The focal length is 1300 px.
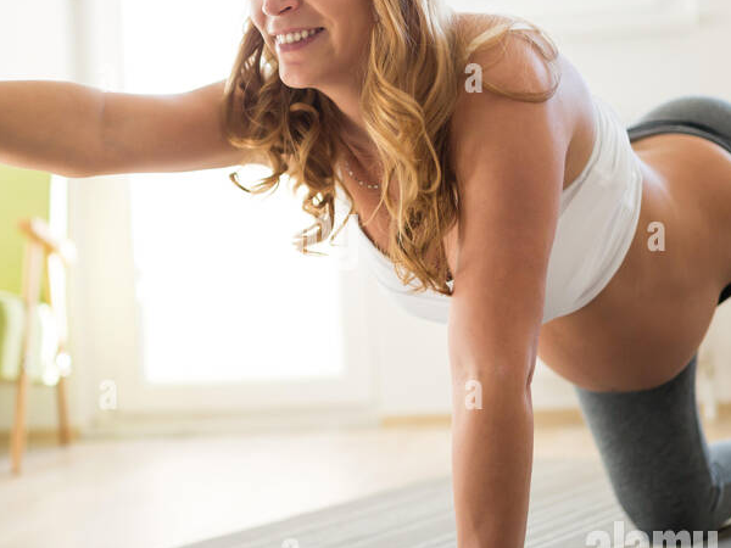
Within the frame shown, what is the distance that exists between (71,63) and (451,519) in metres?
2.29

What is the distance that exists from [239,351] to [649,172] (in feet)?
8.00

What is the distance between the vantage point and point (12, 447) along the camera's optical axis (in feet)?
11.2

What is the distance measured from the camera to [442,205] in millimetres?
1253

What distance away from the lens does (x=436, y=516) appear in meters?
2.26

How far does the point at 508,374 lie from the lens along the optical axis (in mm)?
1158

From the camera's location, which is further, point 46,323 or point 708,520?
point 46,323

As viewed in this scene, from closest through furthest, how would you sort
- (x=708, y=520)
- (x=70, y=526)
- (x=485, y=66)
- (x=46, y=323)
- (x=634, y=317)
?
(x=485, y=66) < (x=634, y=317) < (x=708, y=520) < (x=70, y=526) < (x=46, y=323)

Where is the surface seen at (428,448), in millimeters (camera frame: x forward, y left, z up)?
(3320, -159, -447)

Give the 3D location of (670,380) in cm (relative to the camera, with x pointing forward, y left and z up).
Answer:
(173, -40, -14)

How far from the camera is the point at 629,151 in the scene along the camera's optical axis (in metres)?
1.49

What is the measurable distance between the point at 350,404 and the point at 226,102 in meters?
2.51

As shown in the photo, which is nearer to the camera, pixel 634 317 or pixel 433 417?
pixel 634 317

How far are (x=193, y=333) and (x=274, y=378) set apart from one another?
0.93 ft

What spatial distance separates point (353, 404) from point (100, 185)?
1.03 metres

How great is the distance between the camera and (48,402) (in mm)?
3887

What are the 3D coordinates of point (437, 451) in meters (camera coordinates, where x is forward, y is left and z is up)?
(3.26, -0.18, -0.44)

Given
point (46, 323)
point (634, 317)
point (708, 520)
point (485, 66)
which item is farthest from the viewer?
point (46, 323)

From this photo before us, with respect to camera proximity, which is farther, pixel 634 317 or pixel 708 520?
pixel 708 520

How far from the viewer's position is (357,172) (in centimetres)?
141

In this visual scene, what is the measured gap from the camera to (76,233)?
396 cm

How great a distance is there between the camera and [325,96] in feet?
4.57

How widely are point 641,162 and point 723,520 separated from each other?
1.98 feet
